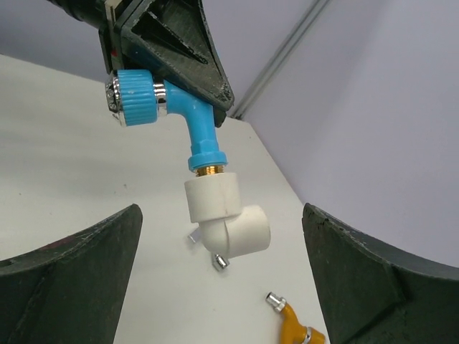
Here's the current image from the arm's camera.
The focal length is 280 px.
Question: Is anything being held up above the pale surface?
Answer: Yes, something is being held up above it.

Question: Would you need to slide right to line up with the blue faucet near (201, 123)? Format: JSON
Answer: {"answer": false}

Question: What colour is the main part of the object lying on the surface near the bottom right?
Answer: It is yellow-orange.

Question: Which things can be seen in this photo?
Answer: Joined blue and white pipe fittings, a yellow-orange fitting, small metal pieces, black gripper parts

